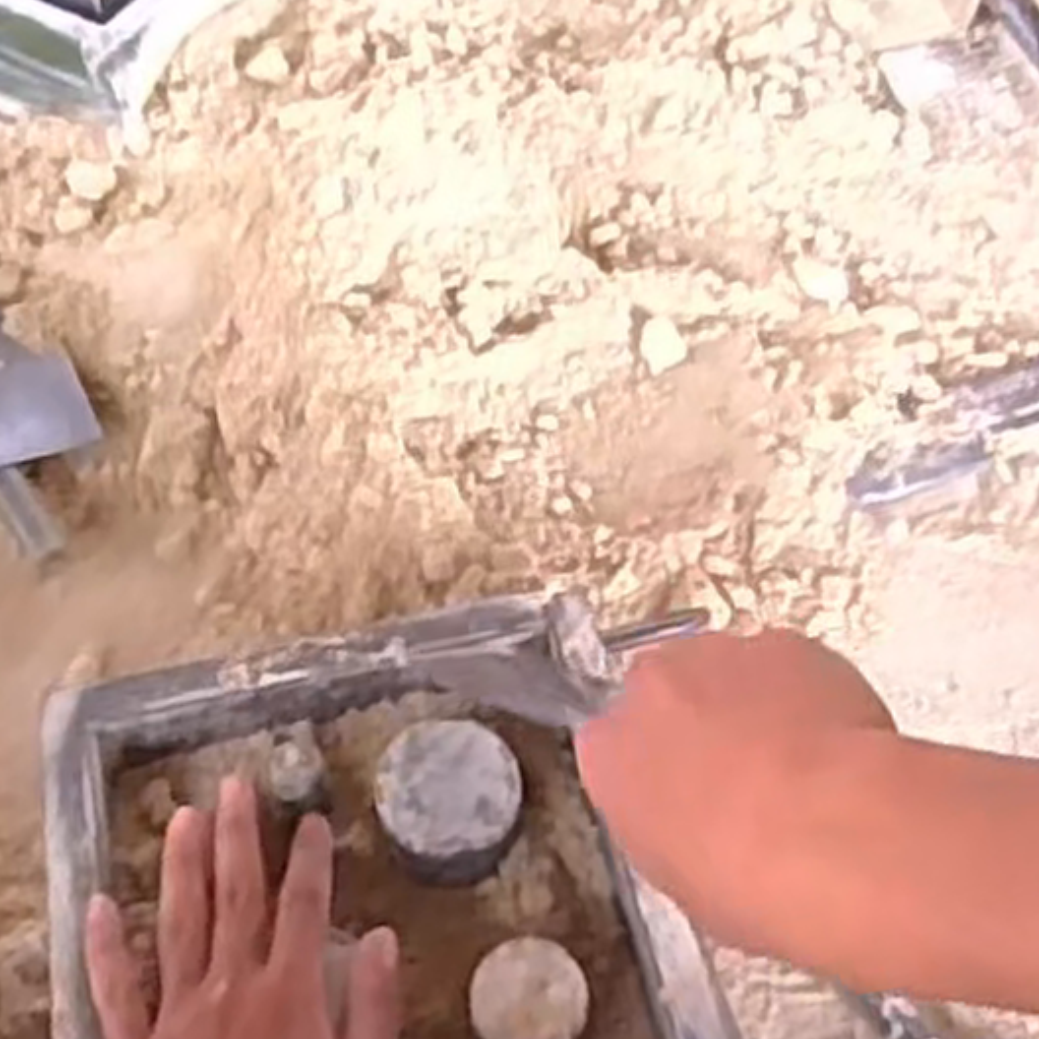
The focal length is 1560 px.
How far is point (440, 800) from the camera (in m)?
0.641
